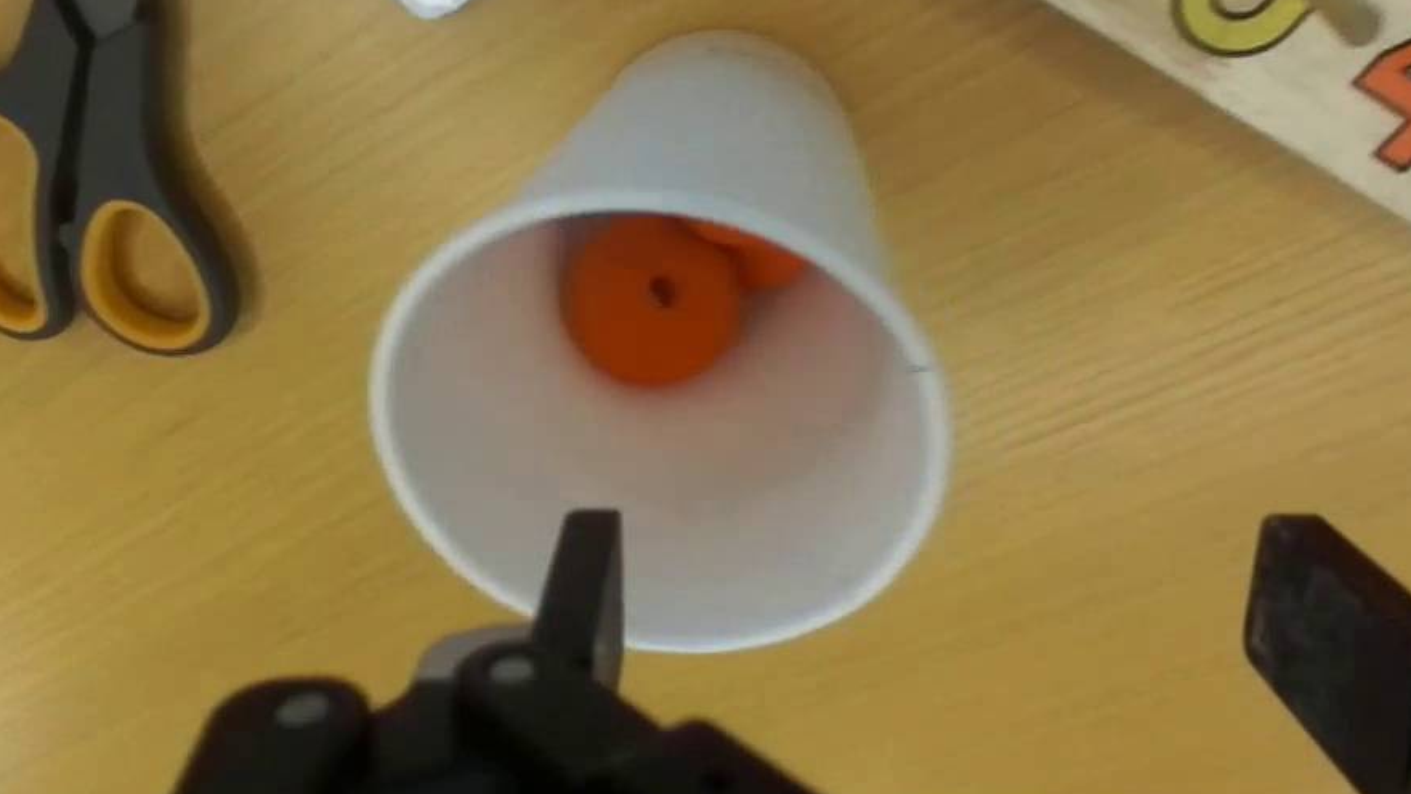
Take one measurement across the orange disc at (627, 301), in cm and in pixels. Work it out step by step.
True size ≈ 3.8 cm
Opposite edges: (563, 301), (743, 301)
Size in pixels = 743 - 563 = 180 px
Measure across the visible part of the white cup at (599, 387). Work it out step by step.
True size ≈ 8.2 cm
Opposite edges: (385, 467), (889, 281)
Size in pixels = √((889 - 385)² + (467 - 281)²) = 537 px
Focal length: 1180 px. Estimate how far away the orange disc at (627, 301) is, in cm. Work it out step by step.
Depth = focal length × true size / size in pixels = 1180 × 3.8 / 180 = 24.9 cm
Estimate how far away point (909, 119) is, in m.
0.258
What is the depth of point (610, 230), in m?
0.245
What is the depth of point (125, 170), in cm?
27.2
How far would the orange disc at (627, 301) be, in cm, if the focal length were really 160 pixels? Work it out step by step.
Depth = focal length × true size / size in pixels = 160 × 3.8 / 180 = 3.4 cm
